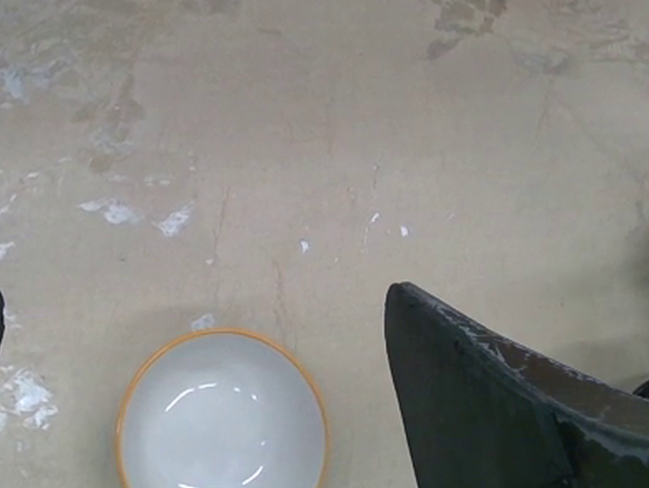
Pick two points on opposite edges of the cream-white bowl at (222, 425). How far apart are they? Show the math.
Actual span ≈ 11.1 cm
Edge pixels: (117, 443), (326, 443)
Span in the image = 326 - 117 = 209 px
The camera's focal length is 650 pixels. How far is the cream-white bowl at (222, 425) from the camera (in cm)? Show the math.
Depth = focal length × actual span / span in the image = 650 × 11.1 / 209 = 34.5 cm
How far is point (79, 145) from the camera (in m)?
0.431
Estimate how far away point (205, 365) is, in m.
0.370
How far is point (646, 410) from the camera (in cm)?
7.7
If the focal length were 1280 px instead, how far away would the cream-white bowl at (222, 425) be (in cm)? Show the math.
Depth = focal length × actual span / span in the image = 1280 × 11.1 / 209 = 68.0 cm
